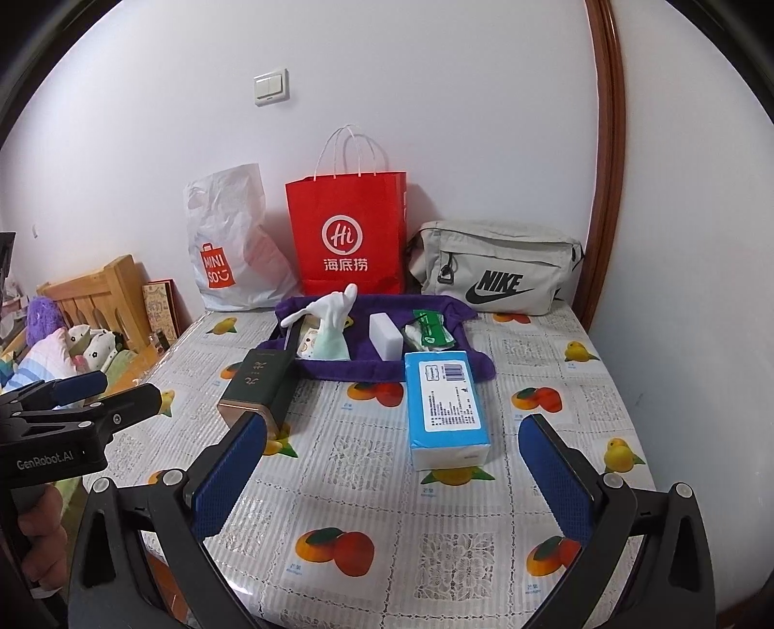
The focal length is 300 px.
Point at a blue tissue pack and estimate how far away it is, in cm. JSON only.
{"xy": [445, 401], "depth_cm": 34.3}
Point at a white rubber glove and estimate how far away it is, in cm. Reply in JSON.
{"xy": [329, 319], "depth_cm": 47.7}
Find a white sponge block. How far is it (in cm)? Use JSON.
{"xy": [385, 336], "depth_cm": 46.1}
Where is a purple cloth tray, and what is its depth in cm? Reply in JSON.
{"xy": [387, 370], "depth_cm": 43.9}
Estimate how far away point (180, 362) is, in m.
0.490
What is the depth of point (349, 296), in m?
0.514
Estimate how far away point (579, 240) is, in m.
0.641
